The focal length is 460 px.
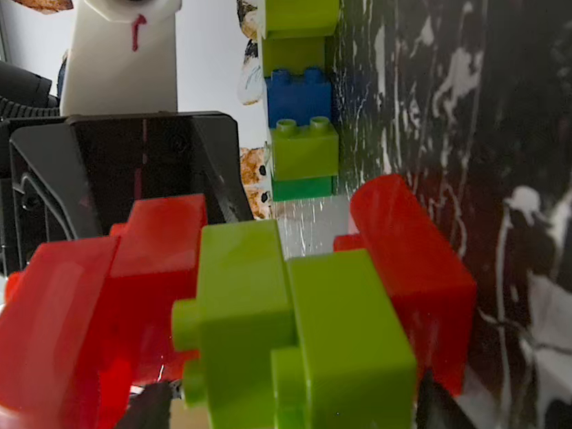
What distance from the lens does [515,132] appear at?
2.84 inches

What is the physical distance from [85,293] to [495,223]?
84 millimetres

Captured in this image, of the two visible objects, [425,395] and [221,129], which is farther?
[221,129]

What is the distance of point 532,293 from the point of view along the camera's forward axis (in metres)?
0.07

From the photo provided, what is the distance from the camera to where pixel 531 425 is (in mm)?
80

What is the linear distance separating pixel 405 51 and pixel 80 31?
126 millimetres

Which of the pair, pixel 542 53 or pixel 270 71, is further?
pixel 270 71

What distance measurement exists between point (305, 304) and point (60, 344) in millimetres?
48

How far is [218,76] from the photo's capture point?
0.77 metres

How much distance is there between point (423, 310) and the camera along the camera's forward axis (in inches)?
3.72

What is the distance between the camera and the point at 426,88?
10.3 centimetres

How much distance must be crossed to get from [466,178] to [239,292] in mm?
49

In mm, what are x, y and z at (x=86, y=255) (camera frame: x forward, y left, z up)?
(113, 47, -8)

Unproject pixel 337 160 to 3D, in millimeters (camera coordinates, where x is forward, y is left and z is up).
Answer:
(212, -24, 24)

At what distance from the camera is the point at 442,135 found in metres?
0.10

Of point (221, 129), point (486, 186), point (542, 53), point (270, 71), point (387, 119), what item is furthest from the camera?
point (270, 71)

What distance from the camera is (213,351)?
0.09 meters

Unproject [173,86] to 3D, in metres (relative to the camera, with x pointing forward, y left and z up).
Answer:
(0.194, 0.048, 0.052)

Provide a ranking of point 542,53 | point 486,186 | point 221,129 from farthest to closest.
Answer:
1. point 221,129
2. point 486,186
3. point 542,53

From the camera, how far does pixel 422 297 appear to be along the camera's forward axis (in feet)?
0.31

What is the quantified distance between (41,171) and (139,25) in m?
0.06

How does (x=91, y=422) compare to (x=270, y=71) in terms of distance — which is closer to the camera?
(x=91, y=422)

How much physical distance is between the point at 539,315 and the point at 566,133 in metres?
0.03
